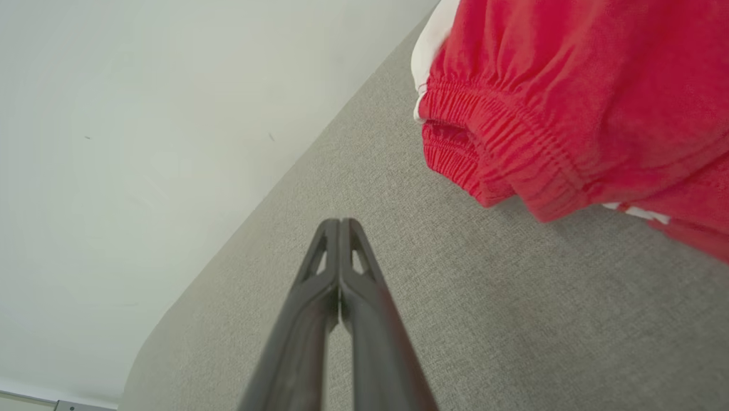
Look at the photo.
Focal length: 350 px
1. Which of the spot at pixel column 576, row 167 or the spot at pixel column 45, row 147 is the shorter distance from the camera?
The spot at pixel column 576, row 167.
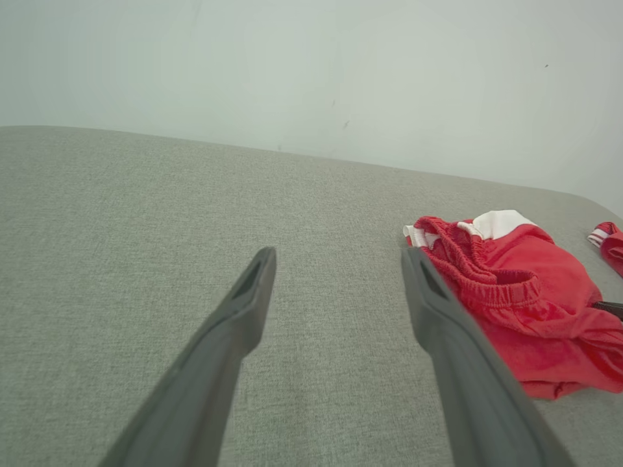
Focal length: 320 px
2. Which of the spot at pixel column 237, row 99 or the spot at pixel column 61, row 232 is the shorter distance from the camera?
The spot at pixel column 61, row 232.
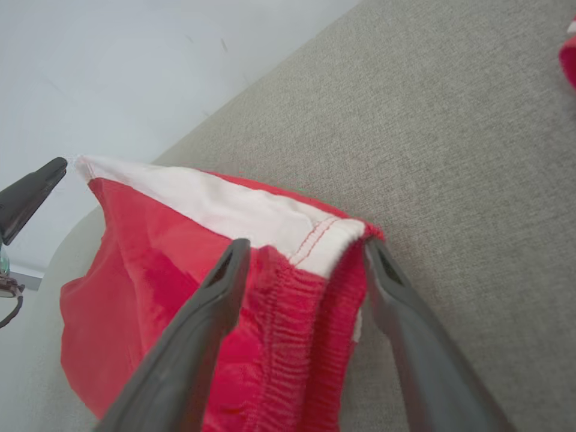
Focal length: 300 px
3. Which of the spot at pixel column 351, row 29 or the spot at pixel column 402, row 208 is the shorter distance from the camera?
The spot at pixel column 402, row 208.
